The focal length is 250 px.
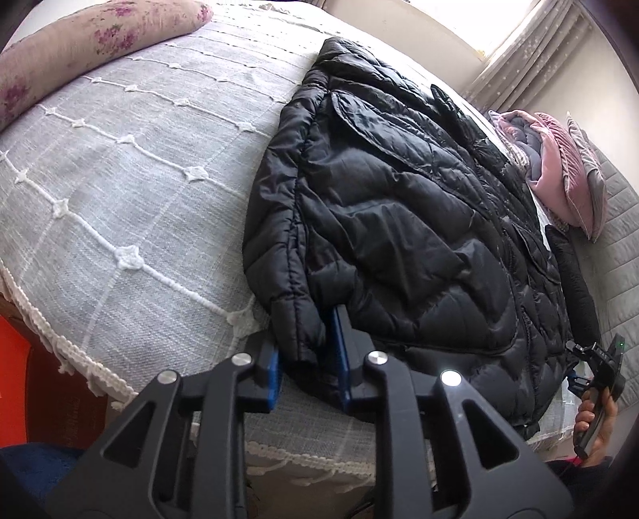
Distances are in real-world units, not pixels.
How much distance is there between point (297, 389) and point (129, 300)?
92mm

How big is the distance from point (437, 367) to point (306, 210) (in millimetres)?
119

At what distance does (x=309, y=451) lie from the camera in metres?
0.092

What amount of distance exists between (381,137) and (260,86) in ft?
0.491

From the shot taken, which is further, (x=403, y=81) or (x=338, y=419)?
(x=403, y=81)

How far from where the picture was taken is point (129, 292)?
0.094 metres

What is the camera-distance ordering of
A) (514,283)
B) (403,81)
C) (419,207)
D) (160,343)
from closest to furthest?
(160,343) → (419,207) → (514,283) → (403,81)

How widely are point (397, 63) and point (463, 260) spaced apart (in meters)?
0.964

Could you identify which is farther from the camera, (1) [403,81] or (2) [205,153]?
(1) [403,81]

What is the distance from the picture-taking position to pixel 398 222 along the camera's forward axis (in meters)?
0.141

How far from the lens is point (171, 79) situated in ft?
0.584

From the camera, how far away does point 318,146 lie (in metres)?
0.156

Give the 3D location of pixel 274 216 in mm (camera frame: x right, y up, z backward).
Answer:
(-18, 18, -121)

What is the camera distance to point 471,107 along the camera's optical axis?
3.259ft

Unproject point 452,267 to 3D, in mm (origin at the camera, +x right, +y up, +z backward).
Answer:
(93, -9, -141)

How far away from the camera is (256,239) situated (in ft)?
0.390

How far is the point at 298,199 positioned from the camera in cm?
13.3

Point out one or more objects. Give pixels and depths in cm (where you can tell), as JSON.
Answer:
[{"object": "black quilted puffer jacket", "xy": [399, 208], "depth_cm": 14.8}, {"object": "grey bedspread", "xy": [132, 191], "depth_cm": 11.6}, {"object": "floral pillow", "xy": [92, 43]}, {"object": "sleeve cuff", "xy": [297, 327], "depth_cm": 9.5}]
